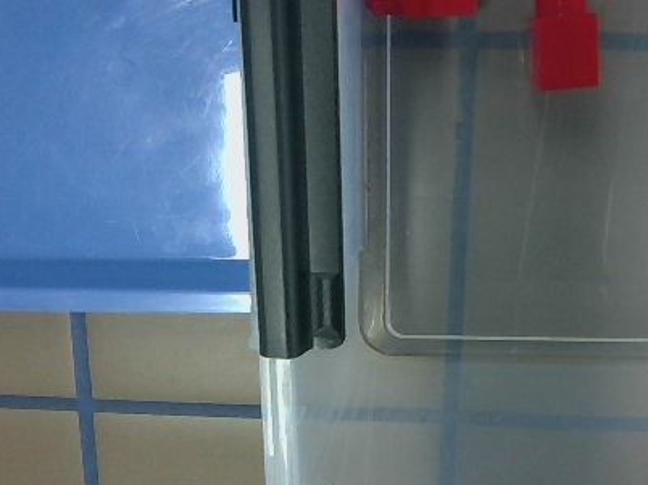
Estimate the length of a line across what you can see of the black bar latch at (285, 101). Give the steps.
Physical size: about 3.2 cm
Edges: (246, 102), (337, 100)
Size in pixels = sqrt((337 - 246)^2 + (102 - 100)^2) = 91 px
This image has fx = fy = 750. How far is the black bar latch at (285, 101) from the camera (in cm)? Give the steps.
Depth = focal length * physical size / size in pixels = 750 * 3.2 / 91 = 26.4 cm
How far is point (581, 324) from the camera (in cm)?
45.7
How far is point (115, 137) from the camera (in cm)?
44.0
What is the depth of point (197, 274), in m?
0.450
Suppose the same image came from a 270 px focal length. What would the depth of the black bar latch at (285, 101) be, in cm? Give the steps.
Depth = focal length * physical size / size in pixels = 270 * 3.2 / 91 = 9.5 cm
